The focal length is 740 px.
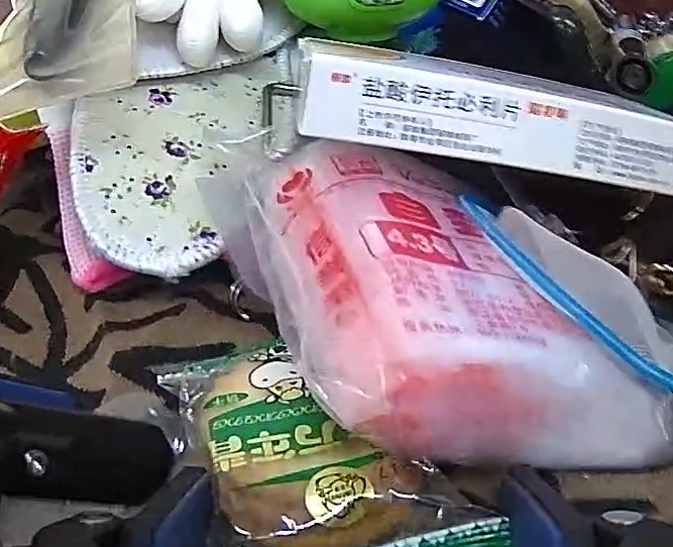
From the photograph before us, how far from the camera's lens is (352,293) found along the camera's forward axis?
0.15m

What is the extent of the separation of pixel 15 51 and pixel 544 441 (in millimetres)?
194

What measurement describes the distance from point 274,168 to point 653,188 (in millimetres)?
101

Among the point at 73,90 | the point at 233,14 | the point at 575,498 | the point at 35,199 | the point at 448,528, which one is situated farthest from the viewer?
the point at 35,199

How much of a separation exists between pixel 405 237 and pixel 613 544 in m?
0.09

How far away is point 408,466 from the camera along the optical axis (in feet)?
0.49

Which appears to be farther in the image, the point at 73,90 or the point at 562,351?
the point at 73,90

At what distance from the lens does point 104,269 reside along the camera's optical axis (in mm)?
223

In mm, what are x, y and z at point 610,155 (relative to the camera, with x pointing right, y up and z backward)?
(69, 30, -179)

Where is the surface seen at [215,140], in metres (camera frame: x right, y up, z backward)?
(-0.039, 0.043, -0.240)

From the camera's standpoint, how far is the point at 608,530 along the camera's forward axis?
90 mm

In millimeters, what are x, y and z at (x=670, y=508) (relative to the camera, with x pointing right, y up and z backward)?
(76, -53, -155)

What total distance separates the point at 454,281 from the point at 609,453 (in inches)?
2.13

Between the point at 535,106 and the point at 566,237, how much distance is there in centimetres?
3.3

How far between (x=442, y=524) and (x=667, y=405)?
0.195ft

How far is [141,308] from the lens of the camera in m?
0.23

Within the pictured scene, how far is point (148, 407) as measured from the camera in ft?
0.62

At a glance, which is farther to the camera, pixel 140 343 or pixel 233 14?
pixel 233 14

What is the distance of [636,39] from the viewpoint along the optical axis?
0.876 feet

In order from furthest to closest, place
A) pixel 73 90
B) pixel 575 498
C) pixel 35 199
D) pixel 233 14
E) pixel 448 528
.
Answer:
pixel 35 199, pixel 233 14, pixel 73 90, pixel 575 498, pixel 448 528

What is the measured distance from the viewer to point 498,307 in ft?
0.48

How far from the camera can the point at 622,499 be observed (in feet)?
0.52

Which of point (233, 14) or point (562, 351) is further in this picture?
point (233, 14)
